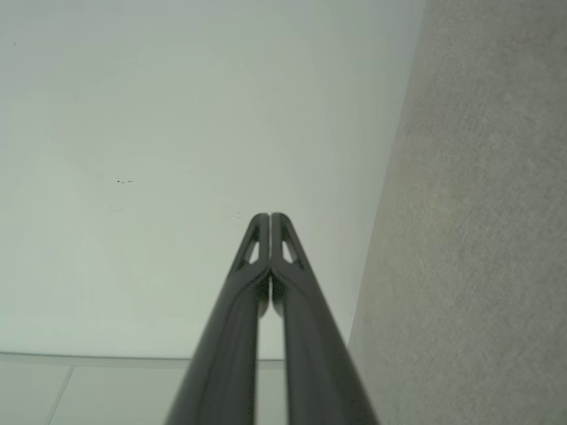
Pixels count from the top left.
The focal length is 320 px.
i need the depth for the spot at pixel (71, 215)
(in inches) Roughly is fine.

I'd estimate 24 inches.

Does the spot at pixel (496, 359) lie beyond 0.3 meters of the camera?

No.

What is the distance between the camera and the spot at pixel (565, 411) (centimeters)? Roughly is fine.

The depth is 15 centimeters.

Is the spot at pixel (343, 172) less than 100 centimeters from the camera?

Yes.

